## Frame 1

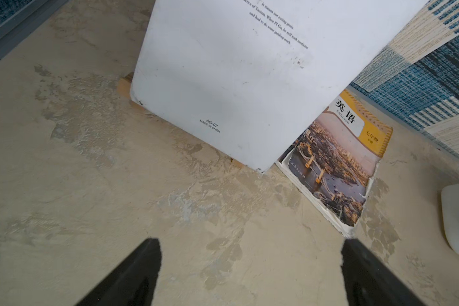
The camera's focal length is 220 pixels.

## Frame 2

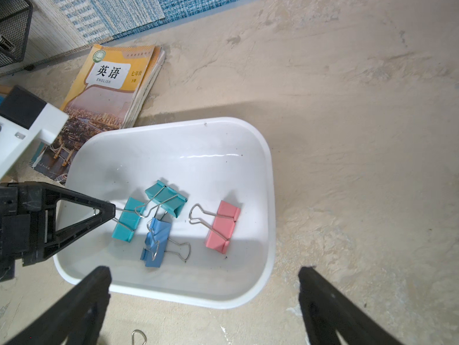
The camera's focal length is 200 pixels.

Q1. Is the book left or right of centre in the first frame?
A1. Right

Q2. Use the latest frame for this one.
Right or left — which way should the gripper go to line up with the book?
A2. Left

